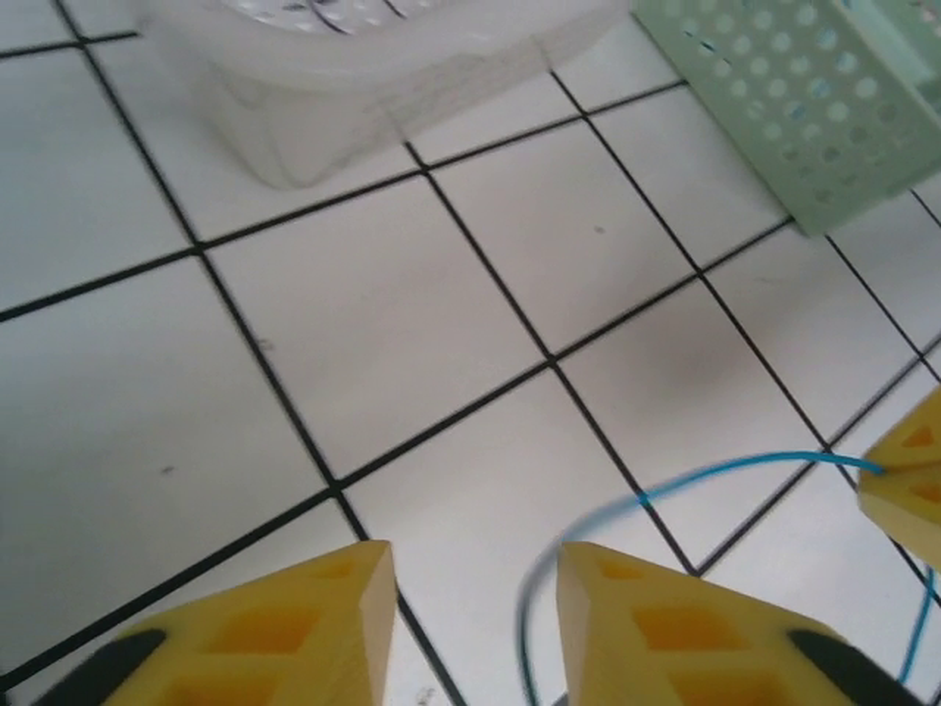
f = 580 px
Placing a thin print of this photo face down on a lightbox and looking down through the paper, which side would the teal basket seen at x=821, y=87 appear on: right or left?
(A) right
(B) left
B
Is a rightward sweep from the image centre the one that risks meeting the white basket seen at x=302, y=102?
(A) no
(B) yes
A
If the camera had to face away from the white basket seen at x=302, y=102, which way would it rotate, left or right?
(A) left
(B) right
B
